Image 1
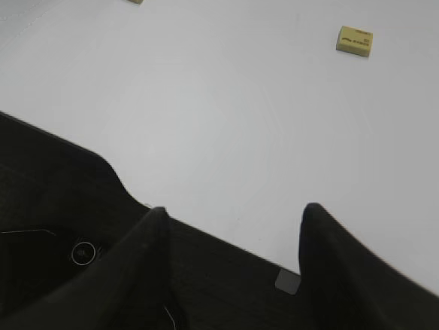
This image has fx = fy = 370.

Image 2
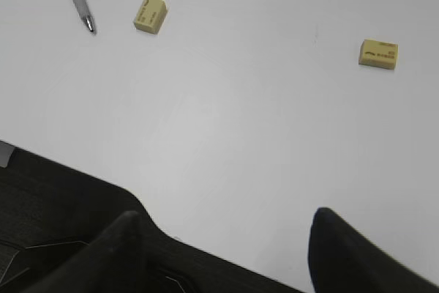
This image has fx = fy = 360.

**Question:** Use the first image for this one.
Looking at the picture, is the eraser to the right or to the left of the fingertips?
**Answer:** Right.

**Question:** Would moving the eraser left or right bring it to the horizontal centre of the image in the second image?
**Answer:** Left.

